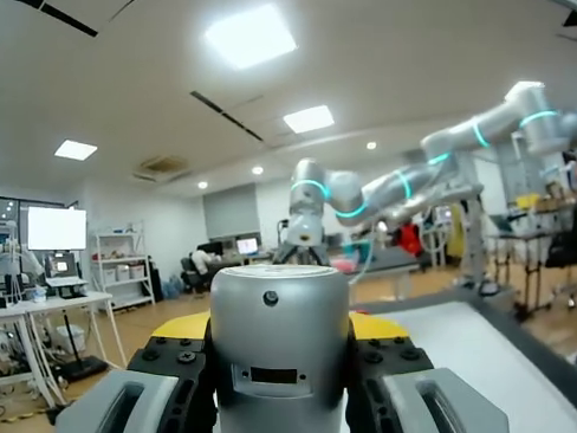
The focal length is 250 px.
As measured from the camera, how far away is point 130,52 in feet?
4.77

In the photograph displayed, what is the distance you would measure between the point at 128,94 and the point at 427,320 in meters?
2.91

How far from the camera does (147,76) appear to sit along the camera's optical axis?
5.975 feet

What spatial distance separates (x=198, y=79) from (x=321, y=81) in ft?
4.34

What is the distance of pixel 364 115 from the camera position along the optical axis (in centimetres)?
338.4

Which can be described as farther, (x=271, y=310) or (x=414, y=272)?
(x=414, y=272)

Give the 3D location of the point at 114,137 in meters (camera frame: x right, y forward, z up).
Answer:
(-2.390, 2.705, 1.057)

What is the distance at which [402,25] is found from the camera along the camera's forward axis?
1.56m

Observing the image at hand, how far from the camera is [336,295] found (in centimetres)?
7.9

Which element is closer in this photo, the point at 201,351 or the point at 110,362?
the point at 201,351

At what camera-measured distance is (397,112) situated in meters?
3.32

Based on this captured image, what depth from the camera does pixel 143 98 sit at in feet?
7.02

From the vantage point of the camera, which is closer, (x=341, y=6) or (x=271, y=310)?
(x=271, y=310)

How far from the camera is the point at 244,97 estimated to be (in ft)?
8.51

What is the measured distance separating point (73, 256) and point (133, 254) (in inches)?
112.33

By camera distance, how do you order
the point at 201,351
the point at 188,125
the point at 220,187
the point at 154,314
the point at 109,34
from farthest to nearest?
1. the point at 220,187
2. the point at 154,314
3. the point at 188,125
4. the point at 109,34
5. the point at 201,351

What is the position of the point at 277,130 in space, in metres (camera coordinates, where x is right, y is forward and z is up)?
(-0.166, 3.593, 1.280)

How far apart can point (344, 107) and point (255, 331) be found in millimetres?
3474

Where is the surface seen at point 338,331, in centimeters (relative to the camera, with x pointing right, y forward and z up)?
(1.7, 7.7, -3.9)

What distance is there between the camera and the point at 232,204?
18.016 ft

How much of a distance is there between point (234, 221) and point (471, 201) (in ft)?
15.11

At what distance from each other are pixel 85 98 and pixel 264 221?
4103mm

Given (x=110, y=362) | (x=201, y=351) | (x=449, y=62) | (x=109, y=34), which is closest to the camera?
(x=201, y=351)
